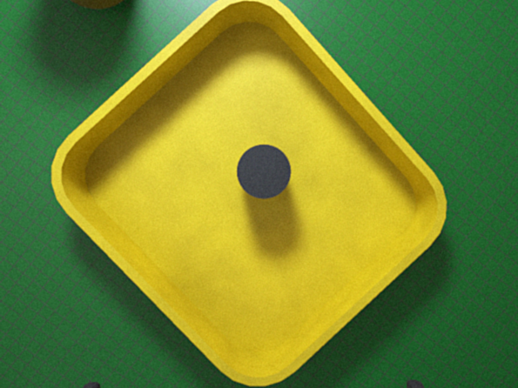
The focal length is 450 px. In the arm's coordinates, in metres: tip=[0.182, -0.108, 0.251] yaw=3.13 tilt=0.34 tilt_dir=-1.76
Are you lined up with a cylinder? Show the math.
Cylinder: pixel (264, 171)
Going straight down, the gripper lands at: (252, 251)
Error right in the picture: about 0.010 m
Error up in the picture: about 0.071 m
Picture right, in the arm's axes = (cos(yaw), sin(yaw)) = (cos(3.13), sin(3.13)) = (-1.000, 0.012)
Picture up, in the arm's axes = (-sin(yaw), cos(yaw)) = (-0.012, -1.000)
Move = error right * picture right + error up * picture up = 0.010 * (-1.000, 0.012) + 0.071 * (-0.012, -1.000) = (-0.011, -0.071) m
Target = tip + move = (0.182, -0.108) + (-0.011, -0.071) = (0.171, -0.179) m
Length of the move = sqrt((-0.011)^2 + (-0.071)^2) = 0.072 m
Lined up (within 0.02 m)? 0.072 >= 0.02, so no
